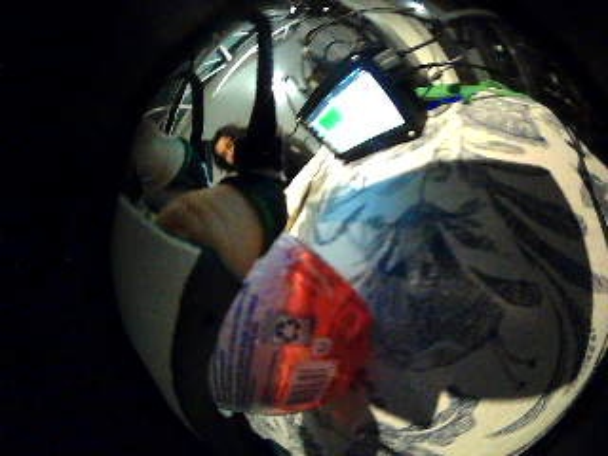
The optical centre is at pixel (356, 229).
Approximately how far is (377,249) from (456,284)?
0.054 meters

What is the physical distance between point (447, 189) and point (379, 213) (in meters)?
0.053

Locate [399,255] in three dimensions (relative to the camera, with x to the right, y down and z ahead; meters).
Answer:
(0.025, 0.015, 0.086)

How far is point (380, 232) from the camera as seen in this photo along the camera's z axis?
105mm

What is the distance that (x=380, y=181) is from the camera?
0.454 ft

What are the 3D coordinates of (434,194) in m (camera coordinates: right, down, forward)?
(0.050, -0.023, 0.091)

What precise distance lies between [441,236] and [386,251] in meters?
0.034

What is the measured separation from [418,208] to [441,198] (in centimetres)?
1.6

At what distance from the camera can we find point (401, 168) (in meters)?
0.129

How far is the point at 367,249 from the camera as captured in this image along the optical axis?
10.6cm

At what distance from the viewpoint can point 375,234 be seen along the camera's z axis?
10.8 cm

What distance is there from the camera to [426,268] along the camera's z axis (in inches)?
2.78

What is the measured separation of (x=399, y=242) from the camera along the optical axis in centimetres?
9.1

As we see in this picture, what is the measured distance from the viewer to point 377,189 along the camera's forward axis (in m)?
0.137

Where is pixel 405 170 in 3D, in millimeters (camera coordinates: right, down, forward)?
(42, -51, 123)

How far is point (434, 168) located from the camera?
0.102 metres

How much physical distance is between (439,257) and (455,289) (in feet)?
0.060
